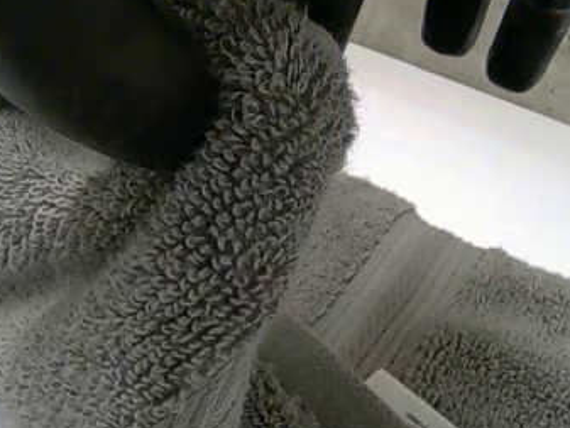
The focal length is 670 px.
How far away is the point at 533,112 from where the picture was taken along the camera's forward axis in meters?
0.656

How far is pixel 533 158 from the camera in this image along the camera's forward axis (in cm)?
56.8

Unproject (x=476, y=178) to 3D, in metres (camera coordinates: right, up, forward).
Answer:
(0.145, 0.027, 0.517)

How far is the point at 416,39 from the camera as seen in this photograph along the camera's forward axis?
701 mm

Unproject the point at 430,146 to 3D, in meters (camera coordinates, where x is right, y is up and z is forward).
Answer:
(0.118, 0.055, 0.554)

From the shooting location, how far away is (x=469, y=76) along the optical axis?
26.98 inches

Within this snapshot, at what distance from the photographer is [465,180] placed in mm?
515

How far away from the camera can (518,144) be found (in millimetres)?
586

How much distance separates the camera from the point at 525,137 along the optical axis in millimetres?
600

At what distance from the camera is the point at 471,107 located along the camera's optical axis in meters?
0.638

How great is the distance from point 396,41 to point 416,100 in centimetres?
11.7

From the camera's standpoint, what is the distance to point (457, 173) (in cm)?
52.1

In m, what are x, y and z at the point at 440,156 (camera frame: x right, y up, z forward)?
(0.124, 0.046, 0.542)
